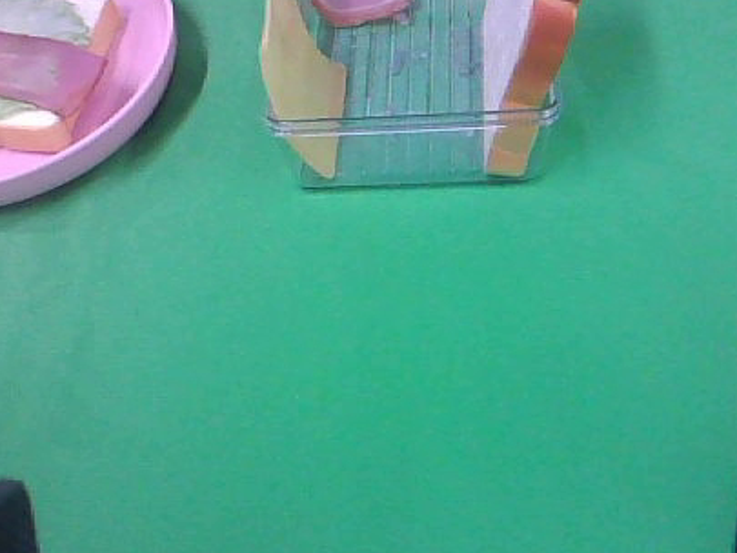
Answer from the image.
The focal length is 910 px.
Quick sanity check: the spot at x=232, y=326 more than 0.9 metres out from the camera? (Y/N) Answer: N
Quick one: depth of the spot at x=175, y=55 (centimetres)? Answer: Somewhere near 50.8 centimetres.
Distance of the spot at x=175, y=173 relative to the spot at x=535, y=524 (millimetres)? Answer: Approximately 246 millimetres.
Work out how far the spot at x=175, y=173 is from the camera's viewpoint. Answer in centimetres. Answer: Its depth is about 45.7 centimetres.
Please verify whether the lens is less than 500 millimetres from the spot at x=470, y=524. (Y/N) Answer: Y
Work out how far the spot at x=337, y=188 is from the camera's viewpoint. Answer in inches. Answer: Depth: 17.4 inches.
